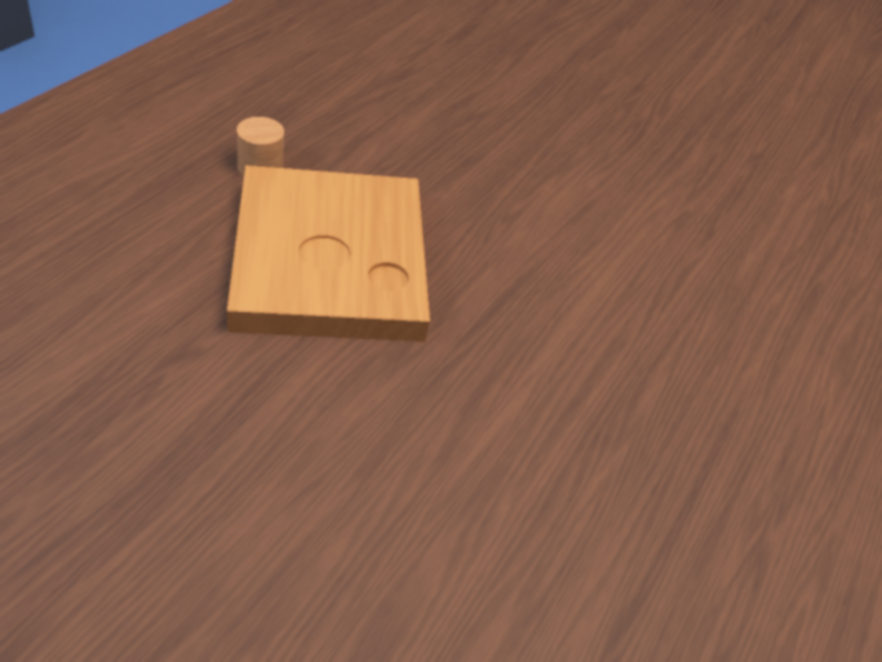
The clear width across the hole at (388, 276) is 3.1 centimetres.
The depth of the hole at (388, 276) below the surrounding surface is 0.5 centimetres.
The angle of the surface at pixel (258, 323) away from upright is 0 deg.
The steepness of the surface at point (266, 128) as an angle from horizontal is 0 deg.
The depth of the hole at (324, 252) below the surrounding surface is 0.3 centimetres.
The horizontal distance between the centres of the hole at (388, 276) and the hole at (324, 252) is 5.2 centimetres.
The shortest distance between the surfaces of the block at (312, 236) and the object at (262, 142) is 1.0 centimetres.
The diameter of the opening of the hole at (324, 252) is 3.9 centimetres.
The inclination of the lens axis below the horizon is 46 deg.
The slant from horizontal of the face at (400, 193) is 0 deg.
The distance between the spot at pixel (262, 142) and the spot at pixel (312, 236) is 10.4 centimetres.
